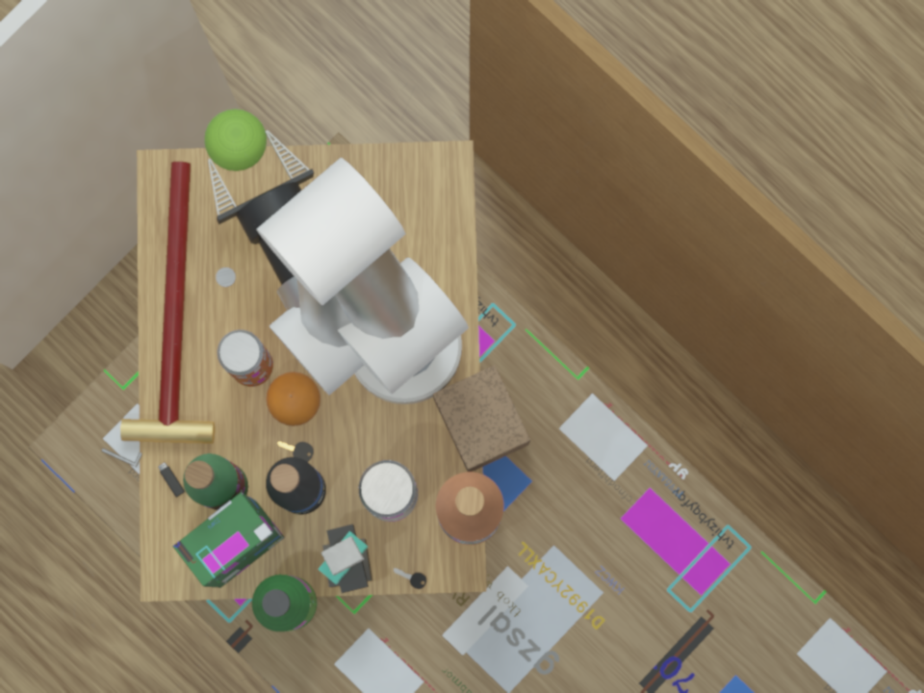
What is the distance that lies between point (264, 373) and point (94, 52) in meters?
0.48

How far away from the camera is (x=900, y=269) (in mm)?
3380

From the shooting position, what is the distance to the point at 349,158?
8.190ft

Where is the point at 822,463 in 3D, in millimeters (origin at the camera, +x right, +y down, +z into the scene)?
(575, 187, 3238)

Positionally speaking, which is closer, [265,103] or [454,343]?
[454,343]

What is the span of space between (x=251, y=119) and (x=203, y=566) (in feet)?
1.67

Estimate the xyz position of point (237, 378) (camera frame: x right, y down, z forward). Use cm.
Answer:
(-26.3, 3.8, 237.7)

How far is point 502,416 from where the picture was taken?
2378 millimetres

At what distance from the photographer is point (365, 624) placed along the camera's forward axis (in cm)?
242.6

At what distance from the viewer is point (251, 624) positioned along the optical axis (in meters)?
2.43

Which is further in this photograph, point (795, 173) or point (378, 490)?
point (795, 173)

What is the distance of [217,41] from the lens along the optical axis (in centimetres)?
343.2

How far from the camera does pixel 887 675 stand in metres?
2.42

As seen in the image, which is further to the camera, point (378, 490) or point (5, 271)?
point (5, 271)

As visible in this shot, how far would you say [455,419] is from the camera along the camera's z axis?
93.63 inches

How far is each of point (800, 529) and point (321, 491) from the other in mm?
1199

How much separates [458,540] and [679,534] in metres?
0.29
